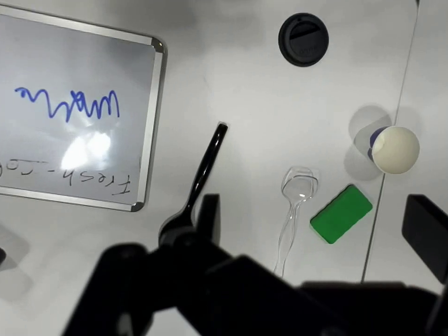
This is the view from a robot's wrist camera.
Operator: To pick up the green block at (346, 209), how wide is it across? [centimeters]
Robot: 6.0 cm
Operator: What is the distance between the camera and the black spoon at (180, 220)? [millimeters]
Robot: It's about 568 mm away.
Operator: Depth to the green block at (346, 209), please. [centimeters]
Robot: About 60.2 cm.
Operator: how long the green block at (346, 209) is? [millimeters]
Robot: Probably 103 mm.
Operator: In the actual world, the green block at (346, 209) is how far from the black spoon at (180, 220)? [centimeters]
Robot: Just about 28.8 cm.
